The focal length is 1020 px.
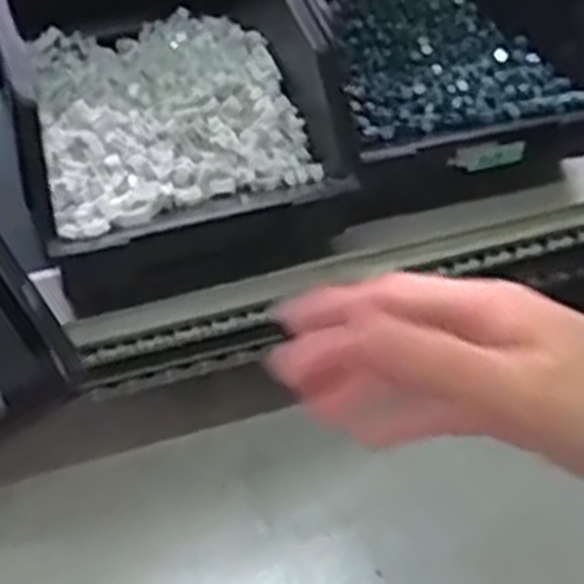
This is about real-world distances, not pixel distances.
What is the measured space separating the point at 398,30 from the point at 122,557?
344mm

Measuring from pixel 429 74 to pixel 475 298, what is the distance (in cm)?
24.8

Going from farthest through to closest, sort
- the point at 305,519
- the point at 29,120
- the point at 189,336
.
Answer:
the point at 305,519 > the point at 189,336 > the point at 29,120

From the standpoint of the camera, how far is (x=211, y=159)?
52.3 centimetres

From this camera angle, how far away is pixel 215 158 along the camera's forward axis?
1.716 ft

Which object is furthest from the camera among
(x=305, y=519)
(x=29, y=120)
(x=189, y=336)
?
(x=305, y=519)

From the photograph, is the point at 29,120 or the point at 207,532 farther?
the point at 207,532

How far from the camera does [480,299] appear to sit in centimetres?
35.9

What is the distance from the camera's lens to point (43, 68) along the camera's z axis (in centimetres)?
57.8

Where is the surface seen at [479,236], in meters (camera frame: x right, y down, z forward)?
(0.102, -0.031, 0.557)

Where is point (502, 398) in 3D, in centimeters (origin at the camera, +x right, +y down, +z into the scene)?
(7.0, 3.5, 34.1)

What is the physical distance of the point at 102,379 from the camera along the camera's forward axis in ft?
1.679

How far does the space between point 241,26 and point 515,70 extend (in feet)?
0.516

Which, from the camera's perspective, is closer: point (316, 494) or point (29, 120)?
point (29, 120)

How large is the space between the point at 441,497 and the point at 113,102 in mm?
277

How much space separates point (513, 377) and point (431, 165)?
20.8 cm

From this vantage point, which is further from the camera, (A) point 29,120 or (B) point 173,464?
(B) point 173,464

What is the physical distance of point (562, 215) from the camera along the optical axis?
0.569 metres

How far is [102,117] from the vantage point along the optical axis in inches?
20.04

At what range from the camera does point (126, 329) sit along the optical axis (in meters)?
0.508

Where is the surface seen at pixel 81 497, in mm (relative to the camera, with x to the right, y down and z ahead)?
(-112, 108, 554)

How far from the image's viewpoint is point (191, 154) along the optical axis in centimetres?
52.5
